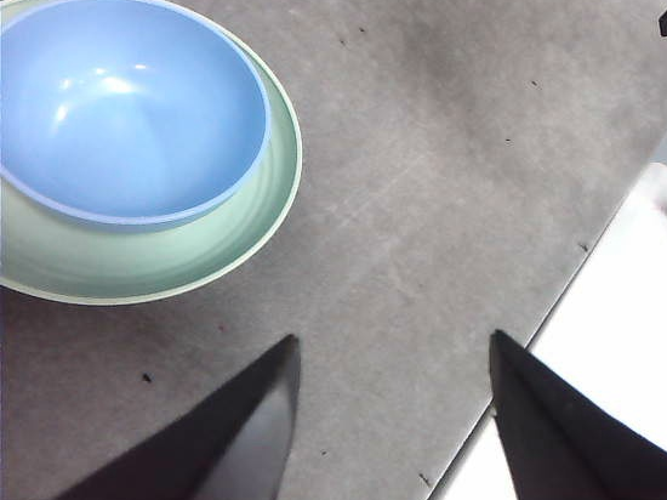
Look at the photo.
Input: In the gripper frame, what is the left/right and up/down move toward the blue bowl at 136,109 (cm)?
Output: Left 14.1 centimeters, then up 2.1 centimeters
Input: How far away does the blue bowl at 136,109 sit from the point where this was shot (cm)?
Output: 29.7 centimeters
Input: what's the forward distance to the green plate at 57,259 from the fingertips along the gripper's pointing direction
Answer in cm.
Output: 11.1 centimeters
Input: What's the left-right separation from the fingertips to the green plate at 57,259 (cm)?
Output: Left 14.7 centimeters
